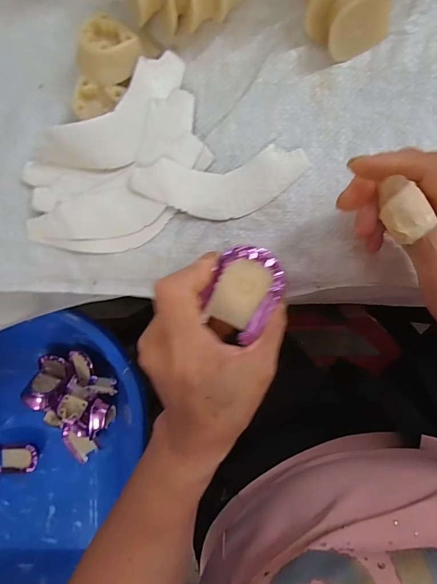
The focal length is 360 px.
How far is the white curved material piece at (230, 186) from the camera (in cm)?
24.3
